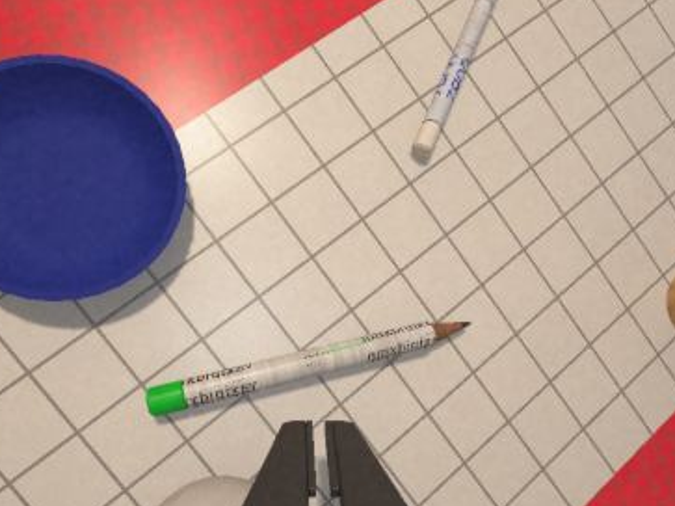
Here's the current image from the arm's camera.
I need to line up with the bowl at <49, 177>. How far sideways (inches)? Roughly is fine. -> left 4 inches
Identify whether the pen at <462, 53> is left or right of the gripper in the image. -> right
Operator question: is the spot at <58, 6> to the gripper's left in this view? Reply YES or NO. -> YES
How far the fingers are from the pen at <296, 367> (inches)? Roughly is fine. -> 1 inch
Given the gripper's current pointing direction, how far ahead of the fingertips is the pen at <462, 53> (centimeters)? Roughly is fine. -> 11 centimeters
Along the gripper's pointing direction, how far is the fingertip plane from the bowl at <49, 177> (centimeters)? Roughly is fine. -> 6 centimeters
